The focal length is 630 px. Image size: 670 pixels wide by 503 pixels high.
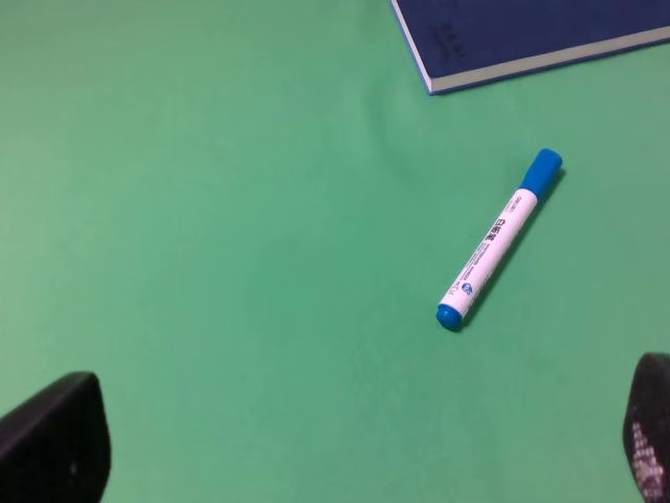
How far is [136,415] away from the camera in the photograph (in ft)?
1.20

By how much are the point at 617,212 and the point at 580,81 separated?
0.393 feet

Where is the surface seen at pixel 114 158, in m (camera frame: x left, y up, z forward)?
(0.161, 0.065, 0.470)

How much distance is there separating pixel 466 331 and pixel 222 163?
210 millimetres

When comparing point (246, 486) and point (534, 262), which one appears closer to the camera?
point (246, 486)

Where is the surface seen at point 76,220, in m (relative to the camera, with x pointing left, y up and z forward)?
(0.177, 0.019, 0.442)

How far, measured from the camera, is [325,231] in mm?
425

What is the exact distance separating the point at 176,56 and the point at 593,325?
377mm

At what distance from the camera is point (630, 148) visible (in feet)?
1.46

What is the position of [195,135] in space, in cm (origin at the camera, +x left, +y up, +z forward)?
(10.4, 8.4, 47.8)

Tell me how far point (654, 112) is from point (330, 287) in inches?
10.54

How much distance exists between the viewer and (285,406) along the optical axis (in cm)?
36.3

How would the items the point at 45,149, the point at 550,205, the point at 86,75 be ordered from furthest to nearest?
1. the point at 86,75
2. the point at 45,149
3. the point at 550,205

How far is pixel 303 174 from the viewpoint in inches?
17.78

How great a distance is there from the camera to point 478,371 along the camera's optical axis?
0.37 metres

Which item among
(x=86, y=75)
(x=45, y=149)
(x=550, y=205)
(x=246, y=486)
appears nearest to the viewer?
(x=246, y=486)

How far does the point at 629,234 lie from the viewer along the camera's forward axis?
40.8 centimetres

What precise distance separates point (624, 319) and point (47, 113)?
43.7 cm

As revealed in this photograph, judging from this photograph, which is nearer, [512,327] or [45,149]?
[512,327]

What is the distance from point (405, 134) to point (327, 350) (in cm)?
17.6

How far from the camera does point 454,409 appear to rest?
356 mm

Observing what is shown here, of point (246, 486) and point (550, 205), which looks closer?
point (246, 486)

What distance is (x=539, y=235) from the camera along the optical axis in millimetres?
412
